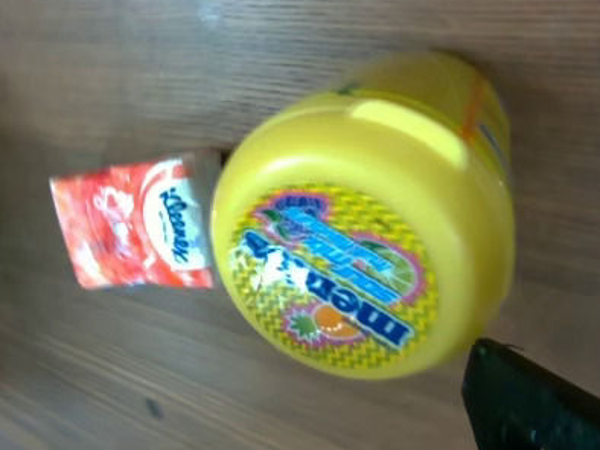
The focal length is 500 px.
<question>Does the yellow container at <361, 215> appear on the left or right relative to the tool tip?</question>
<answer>Right.</answer>
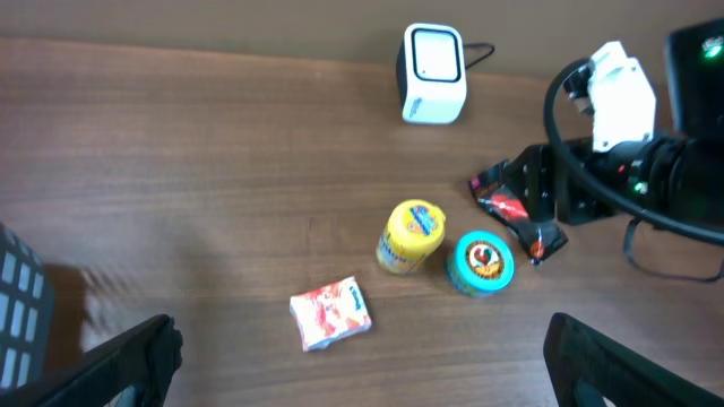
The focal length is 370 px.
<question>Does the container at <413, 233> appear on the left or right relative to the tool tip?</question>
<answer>Right.</answer>
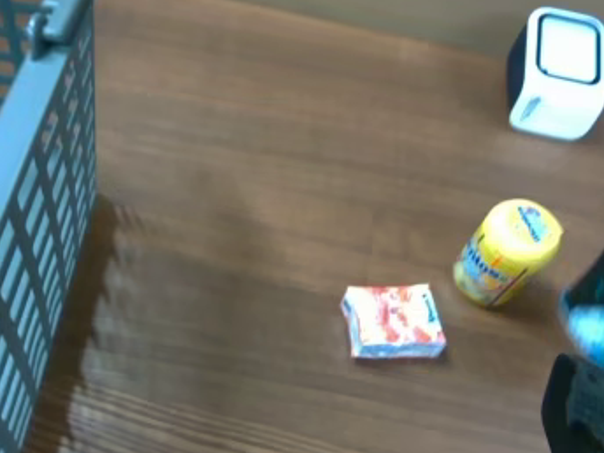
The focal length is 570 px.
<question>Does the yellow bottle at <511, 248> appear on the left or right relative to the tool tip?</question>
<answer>Right.</answer>
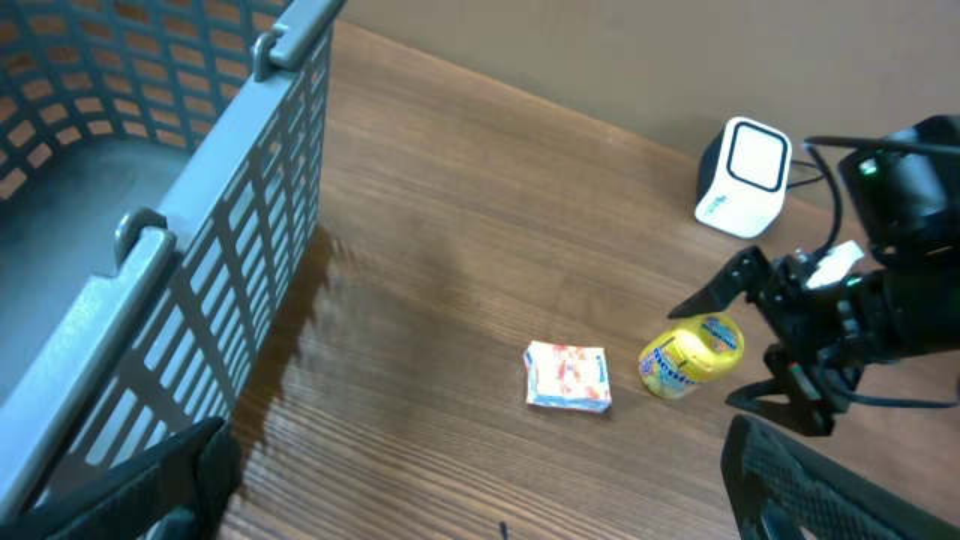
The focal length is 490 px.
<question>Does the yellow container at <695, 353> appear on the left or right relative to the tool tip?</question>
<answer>Right.</answer>
